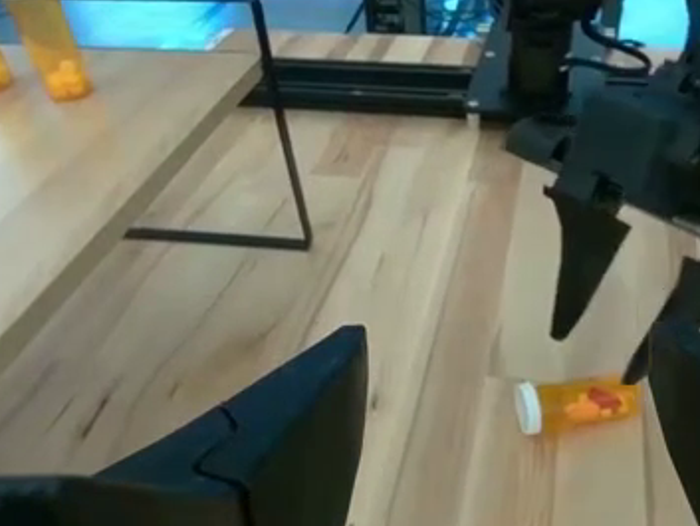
**Which is more close to camera, point (451, 253) or point (534, 382)? Answer in JSON.**
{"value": "point (534, 382)"}

**how far away is point (534, 382) from point (403, 403)
Measure in cm. Roughly is fine. Answer in JSON.**
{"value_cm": 8}

**Estimate how far from the lens point (34, 302) is. Measure in cm. Roughly is fine. Answer in JSON.**
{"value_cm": 24}

**What's the distance to point (641, 257) from the camera position, in cm? Roughly is fine. Answer in JSON.**
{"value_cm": 43}

**In this picture, how far from the camera is point (363, 98), in cm? Roughly is fine. Answer in JSON.**
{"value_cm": 63}

**What's the depth of point (403, 403) in this frame, in cm? Roughly is fine. Answer in JSON.**
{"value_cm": 37}

**Say whether point (669, 128) is located less than 35 centimeters from the camera that shot this. Answer in JSON.**
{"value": true}

